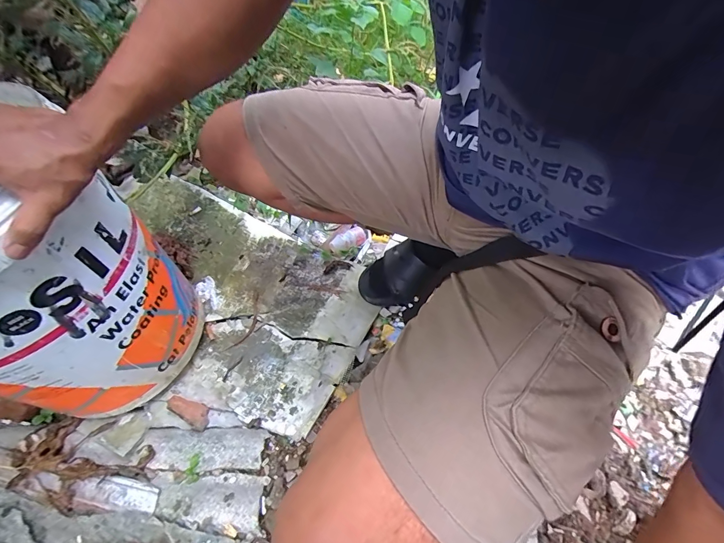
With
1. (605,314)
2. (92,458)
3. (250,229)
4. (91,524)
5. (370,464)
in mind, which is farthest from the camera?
(250,229)

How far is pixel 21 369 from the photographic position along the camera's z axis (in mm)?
376

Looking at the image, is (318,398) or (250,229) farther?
(250,229)

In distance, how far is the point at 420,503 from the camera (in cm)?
21.9

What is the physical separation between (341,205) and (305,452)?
0.362 m

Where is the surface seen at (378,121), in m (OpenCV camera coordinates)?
(0.021, -0.183, 0.431)

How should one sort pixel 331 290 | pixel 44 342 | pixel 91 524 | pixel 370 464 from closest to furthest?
1. pixel 370 464
2. pixel 44 342
3. pixel 91 524
4. pixel 331 290

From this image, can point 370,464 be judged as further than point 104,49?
No

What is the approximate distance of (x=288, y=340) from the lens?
0.636 m

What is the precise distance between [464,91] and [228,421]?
0.545 meters

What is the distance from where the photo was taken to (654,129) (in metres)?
0.144

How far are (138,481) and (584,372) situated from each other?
0.557 m

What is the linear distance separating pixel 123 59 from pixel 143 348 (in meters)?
0.352

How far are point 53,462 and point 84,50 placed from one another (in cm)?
54.8

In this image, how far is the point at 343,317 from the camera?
2.121 feet

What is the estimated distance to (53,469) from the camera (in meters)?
0.471

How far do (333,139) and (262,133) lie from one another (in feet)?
0.281

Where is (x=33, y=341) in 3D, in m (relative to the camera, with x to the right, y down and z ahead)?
(-0.335, 0.071, 0.362)

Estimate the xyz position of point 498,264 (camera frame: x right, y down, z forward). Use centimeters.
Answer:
(12.7, -0.6, 32.9)

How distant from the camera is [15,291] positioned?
322mm

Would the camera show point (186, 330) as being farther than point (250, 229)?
No

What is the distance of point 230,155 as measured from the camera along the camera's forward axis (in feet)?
1.489

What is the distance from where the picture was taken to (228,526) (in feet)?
1.505
